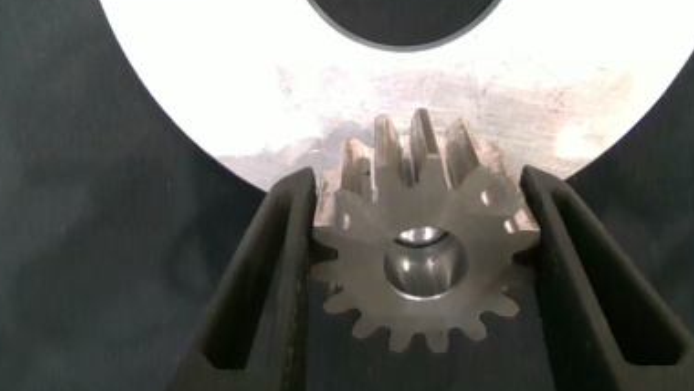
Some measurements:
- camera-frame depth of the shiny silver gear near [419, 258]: 0.118 meters
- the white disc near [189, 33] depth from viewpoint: 0.141 meters
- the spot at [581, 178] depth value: 0.154 meters
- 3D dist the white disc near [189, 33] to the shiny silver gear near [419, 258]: 0.076 meters
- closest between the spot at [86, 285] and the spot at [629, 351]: The spot at [629, 351]
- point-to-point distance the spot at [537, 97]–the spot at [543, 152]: 0.014 meters
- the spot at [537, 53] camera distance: 0.136 meters
